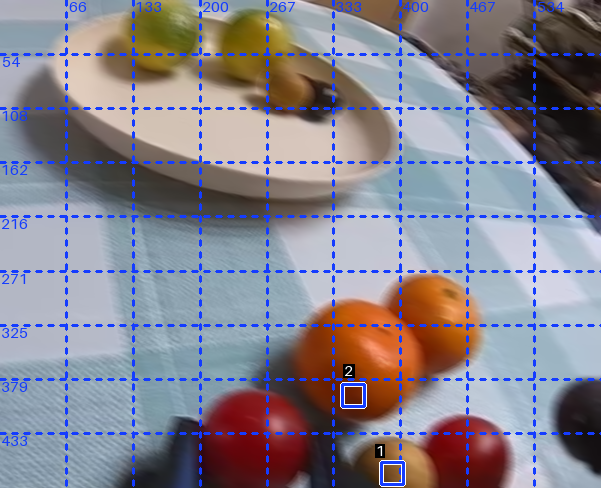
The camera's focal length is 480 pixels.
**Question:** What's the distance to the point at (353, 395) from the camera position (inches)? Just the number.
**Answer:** 6.1

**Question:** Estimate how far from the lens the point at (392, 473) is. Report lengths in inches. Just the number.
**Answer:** 5.4

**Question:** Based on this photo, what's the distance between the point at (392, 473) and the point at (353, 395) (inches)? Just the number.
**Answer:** 1.2

